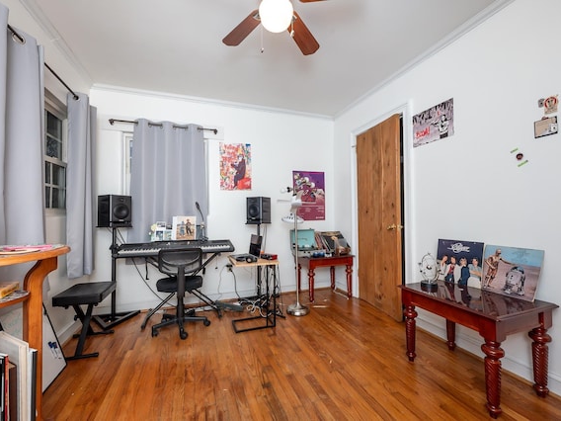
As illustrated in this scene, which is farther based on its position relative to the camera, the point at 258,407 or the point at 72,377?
the point at 72,377

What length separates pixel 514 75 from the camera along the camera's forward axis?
1791 millimetres

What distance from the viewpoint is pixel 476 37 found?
2004 mm

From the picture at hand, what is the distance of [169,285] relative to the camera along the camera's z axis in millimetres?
2464

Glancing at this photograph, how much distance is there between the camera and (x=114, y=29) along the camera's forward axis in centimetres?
207

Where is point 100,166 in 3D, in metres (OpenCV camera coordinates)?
(-2.11, -0.52, 2.93)

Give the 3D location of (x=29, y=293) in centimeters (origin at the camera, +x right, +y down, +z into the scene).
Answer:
(-129, 42, 128)

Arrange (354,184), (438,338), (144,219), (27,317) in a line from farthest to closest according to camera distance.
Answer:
1. (354,184)
2. (144,219)
3. (438,338)
4. (27,317)

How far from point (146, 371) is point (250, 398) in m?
0.86

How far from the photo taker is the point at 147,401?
5.11ft

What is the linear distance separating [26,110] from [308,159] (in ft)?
10.0

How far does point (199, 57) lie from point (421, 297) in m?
2.87

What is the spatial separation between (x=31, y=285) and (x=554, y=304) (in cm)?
301

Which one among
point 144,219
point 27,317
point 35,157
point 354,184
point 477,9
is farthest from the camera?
point 354,184

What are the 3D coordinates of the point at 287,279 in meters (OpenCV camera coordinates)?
(0.11, 1.00, 3.68)

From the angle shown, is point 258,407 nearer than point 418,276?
Yes

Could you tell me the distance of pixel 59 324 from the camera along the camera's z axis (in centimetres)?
225

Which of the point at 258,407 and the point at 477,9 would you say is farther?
the point at 477,9

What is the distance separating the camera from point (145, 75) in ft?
8.96

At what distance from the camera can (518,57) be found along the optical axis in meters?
1.77

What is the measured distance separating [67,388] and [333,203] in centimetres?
348

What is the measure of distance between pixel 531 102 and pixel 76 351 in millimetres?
3856

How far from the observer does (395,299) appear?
2.68 m
